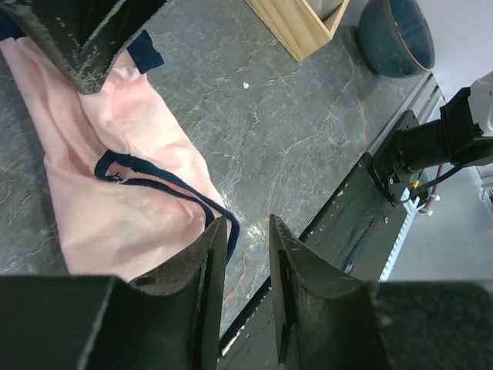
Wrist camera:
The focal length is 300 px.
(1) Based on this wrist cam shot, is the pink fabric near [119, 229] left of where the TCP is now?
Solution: Yep
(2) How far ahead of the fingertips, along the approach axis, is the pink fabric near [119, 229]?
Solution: Approximately 0.8in
